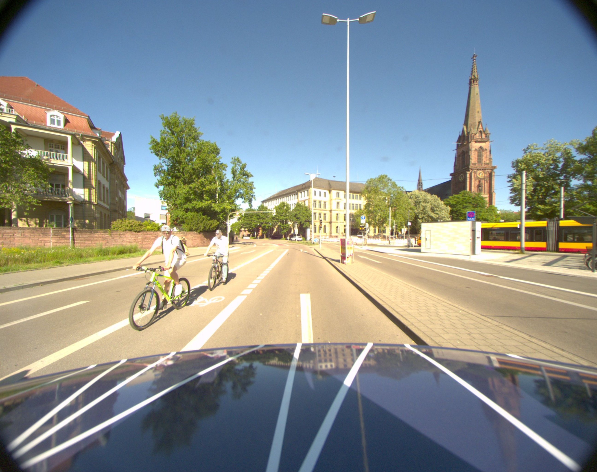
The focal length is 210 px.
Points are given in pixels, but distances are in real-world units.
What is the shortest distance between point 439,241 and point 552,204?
4053 cm

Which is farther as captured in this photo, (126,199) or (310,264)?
(126,199)

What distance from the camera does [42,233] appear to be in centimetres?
1856

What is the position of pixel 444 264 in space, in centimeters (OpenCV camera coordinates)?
(862, 155, 1250)

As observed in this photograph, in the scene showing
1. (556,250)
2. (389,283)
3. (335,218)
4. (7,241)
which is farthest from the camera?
(335,218)

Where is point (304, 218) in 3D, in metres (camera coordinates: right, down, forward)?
(1.43, -6.40, 66.15)

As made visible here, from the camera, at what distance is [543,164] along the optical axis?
4086cm

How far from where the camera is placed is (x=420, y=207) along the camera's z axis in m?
64.9

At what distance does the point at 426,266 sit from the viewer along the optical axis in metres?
12.1

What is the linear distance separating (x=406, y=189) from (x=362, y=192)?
13.3 meters

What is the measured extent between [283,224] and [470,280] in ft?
237

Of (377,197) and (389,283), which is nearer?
(389,283)

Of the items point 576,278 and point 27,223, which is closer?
point 576,278

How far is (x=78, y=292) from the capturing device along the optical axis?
22.8ft

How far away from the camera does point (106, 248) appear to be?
17.6 meters

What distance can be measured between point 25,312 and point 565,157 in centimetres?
6915

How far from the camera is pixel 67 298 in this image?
634 centimetres

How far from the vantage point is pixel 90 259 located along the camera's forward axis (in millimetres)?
13361

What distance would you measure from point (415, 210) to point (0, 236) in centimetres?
7545

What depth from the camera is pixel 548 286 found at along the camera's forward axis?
23.5 feet

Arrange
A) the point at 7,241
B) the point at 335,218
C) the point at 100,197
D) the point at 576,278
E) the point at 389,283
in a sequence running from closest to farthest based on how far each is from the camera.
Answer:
the point at 389,283 → the point at 576,278 → the point at 7,241 → the point at 100,197 → the point at 335,218

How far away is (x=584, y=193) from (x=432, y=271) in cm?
4815

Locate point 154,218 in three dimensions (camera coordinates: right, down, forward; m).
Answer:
(-52.85, -7.12, 76.11)
